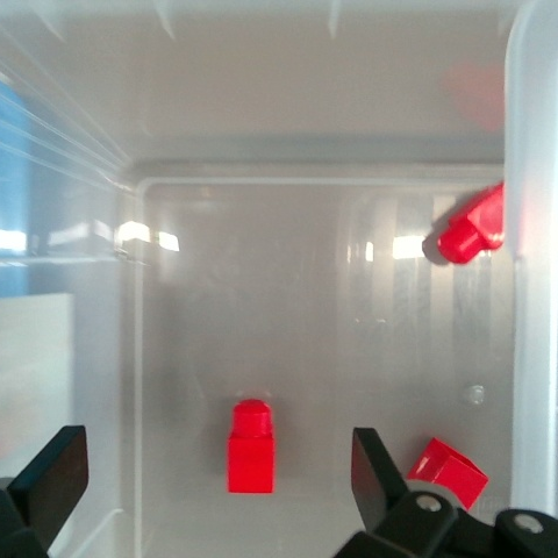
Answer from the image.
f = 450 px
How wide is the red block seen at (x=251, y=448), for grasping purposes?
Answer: 31 millimetres.
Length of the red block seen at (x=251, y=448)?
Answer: 61 millimetres.
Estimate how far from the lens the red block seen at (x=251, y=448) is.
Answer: 295 millimetres.
